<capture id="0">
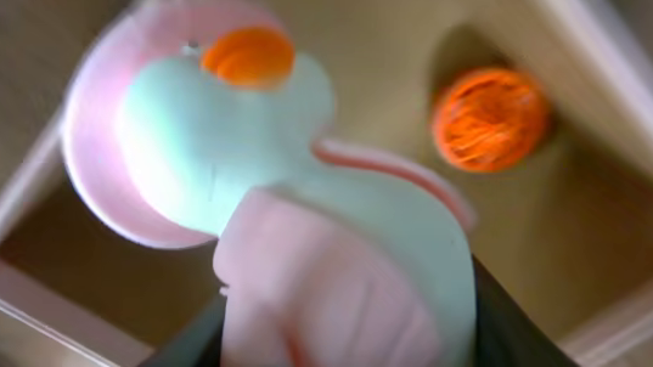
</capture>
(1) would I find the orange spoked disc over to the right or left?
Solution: right
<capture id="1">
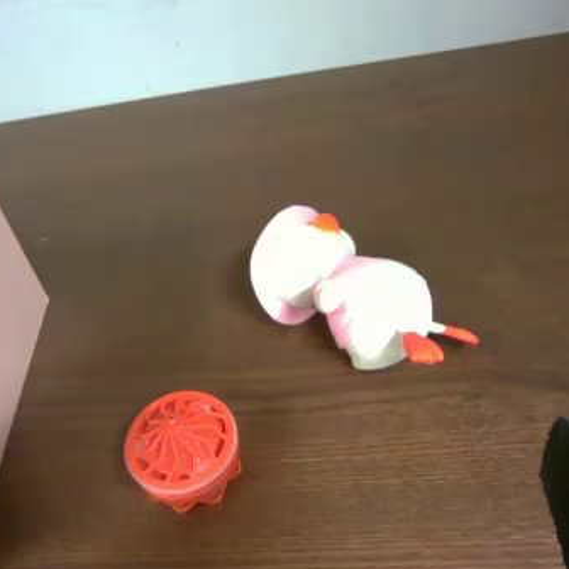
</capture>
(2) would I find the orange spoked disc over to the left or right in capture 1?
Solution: left
